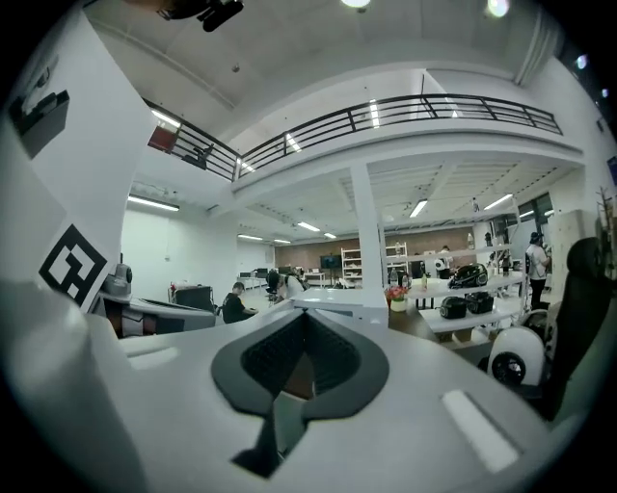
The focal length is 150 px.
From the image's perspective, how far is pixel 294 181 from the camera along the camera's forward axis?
2.006 meters

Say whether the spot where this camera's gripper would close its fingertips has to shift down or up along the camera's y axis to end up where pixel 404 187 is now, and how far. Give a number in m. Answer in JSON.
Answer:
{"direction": "up", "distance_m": 1.187}

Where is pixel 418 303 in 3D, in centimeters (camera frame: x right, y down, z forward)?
(290.5, 160.8, 313.7)

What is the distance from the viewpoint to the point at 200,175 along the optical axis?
6.814ft

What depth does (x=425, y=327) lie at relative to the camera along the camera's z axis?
2.032 ft

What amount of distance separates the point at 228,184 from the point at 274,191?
3.795 ft

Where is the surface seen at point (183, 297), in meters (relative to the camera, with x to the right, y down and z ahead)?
(-2.331, 1.019, 2.150)

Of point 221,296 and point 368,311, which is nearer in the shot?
point 368,311

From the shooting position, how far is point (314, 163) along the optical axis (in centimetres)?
187.3

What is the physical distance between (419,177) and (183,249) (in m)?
5.073

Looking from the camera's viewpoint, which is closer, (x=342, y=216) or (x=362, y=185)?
(x=362, y=185)

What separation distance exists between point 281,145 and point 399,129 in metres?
2.062

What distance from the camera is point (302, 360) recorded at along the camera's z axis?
1.663 feet

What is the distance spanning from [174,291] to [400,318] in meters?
3.334

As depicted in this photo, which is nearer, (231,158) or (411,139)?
(411,139)

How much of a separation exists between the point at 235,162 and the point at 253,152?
1.520 ft

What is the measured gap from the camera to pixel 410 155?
1.329 meters

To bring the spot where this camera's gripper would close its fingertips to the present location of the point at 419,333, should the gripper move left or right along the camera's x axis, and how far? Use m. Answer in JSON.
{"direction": "right", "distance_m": 0.591}

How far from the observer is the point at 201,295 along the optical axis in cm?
250.9

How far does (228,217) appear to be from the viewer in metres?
3.936

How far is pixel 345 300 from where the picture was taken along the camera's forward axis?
1.904 feet

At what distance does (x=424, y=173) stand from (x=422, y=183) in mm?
383

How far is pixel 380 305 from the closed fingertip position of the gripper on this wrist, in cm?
49.2

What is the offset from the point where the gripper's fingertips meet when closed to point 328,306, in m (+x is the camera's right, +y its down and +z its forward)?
(0.090, 0.212, 0.466)

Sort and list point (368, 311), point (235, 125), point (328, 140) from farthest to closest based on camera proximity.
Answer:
1. point (235, 125)
2. point (328, 140)
3. point (368, 311)

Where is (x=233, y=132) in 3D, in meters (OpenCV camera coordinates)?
(-2.034, -3.021, 3.171)

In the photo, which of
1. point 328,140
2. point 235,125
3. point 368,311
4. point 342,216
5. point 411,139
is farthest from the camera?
point 342,216
